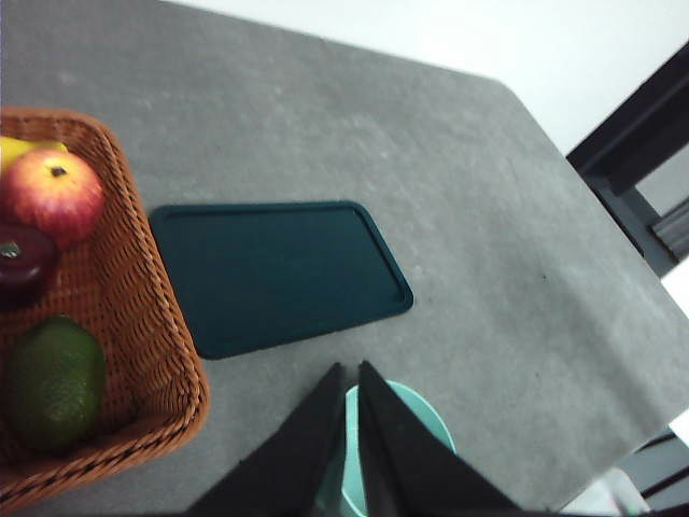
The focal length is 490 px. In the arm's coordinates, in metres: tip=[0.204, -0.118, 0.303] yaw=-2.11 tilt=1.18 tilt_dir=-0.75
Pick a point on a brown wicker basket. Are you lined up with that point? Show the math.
Brown wicker basket: pixel (163, 357)
Where the gripper would land if lowered straight down: below the picture
Error right in the picture ≈ -0.040 m
Error up in the picture ≈ 0.127 m
Picture right, in the arm's axes = (cos(yaw), sin(yaw)) = (cos(-2.11), sin(-2.11)) = (-0.513, -0.858)
Picture up, in the arm's axes = (-sin(yaw), cos(yaw)) = (0.858, -0.513)
Move = error right · picture right + error up · picture up = -0.040 · (-0.513, -0.858) + 0.127 · (0.858, -0.513) = (0.129, -0.031) m
Goal = tip + move = (0.204, -0.118) + (0.129, -0.031) = (0.333, -0.149) m
Distance to move = √(0.129² + (-0.031)²) = 0.133 m
Lined up (within 0.02 m)? 0.133 ≥ 0.02, so no
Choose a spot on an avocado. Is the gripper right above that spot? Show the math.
Avocado: pixel (53, 379)
Where the gripper would land if lowered straight down: below the picture
Error right in the picture ≈ -0.095 m
Error up in the picture ≈ 0.089 m
Picture right, in the arm's axes = (cos(yaw), sin(yaw)) = (cos(-2.11), sin(-2.11)) = (-0.513, -0.858)
Picture up, in the arm's axes = (-sin(yaw), cos(yaw)) = (0.858, -0.513)
Move = error right · picture right + error up · picture up = -0.095 · (-0.513, -0.858) + 0.089 · (0.858, -0.513) = (0.125, 0.036) m
Goal = tip + move = (0.204, -0.118) + (0.125, 0.036) = (0.329, -0.082) m
Distance to move = √(0.125² + 0.036²) = 0.130 m
Lined up (within 0.02 m)? 0.130 ≥ 0.02, so no
